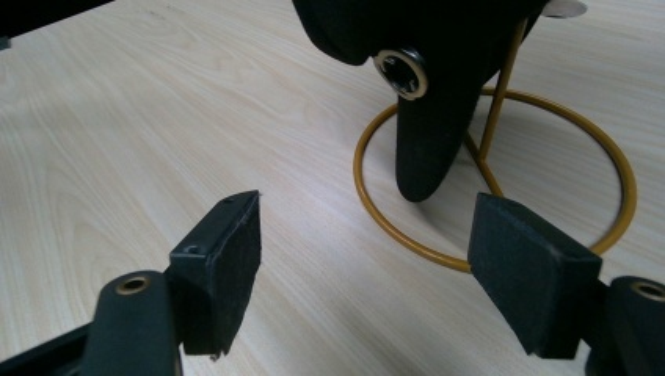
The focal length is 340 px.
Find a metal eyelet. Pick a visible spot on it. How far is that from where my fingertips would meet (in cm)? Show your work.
Where the fingertips would meet: pixel (358, 207), depth ≈ 11.2 cm
Metal eyelet: pixel (400, 74), depth ≈ 10.9 cm
Ahead = object depth − fingertip depth = 10.9 − 11.2 = -0.3 cm
Right of the fingertips ≈ 1.3 cm
Down from the fingertips ≈ -4.3 cm
Total distance = √(ahead² + right² + down²) = √((-0.3)² + 1.3² + (-4.3)²) = 4.5 cm
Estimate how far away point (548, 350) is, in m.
0.071
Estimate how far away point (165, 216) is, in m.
0.217
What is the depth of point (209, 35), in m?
0.395
